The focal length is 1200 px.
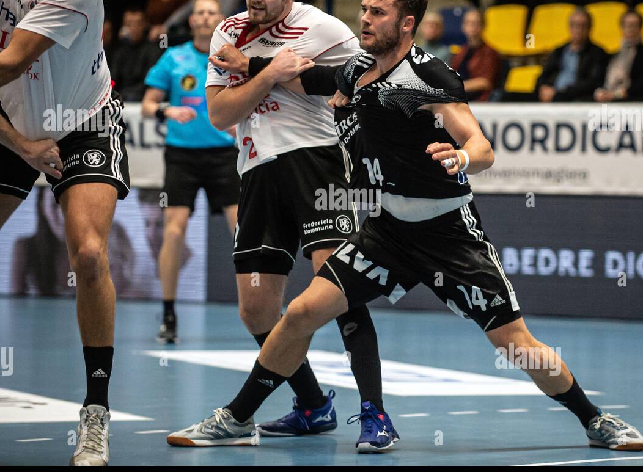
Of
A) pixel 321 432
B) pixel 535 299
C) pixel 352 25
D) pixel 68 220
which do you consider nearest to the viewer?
pixel 68 220

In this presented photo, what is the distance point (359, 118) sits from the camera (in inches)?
208

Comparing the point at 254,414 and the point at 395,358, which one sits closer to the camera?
the point at 254,414

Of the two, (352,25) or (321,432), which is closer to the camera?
(321,432)

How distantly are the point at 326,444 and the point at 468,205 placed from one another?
4.23ft

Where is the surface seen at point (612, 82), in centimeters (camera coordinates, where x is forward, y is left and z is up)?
(1146, -280, 148)

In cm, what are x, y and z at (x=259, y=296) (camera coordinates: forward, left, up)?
(559, 29, -28)

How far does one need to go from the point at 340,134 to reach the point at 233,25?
28.3 inches

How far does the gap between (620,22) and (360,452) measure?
8.28m

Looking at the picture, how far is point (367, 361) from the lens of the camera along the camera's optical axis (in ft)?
17.7

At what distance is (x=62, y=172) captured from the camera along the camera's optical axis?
16.2ft

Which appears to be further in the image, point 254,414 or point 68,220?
point 254,414

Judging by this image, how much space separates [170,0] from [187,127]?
6.20 meters

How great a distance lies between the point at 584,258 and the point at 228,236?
3532 millimetres

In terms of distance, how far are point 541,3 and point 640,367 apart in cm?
641

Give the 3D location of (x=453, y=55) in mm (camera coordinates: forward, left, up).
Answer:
(13148, -1458, 1994)

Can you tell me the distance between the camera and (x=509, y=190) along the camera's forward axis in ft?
35.4

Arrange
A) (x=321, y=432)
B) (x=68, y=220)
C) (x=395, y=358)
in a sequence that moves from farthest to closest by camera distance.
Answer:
(x=395, y=358)
(x=321, y=432)
(x=68, y=220)

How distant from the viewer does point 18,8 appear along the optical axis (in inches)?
193

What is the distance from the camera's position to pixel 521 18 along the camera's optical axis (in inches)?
536

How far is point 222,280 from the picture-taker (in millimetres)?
12020

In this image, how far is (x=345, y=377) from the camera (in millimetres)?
7617

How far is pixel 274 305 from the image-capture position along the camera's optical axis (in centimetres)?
564
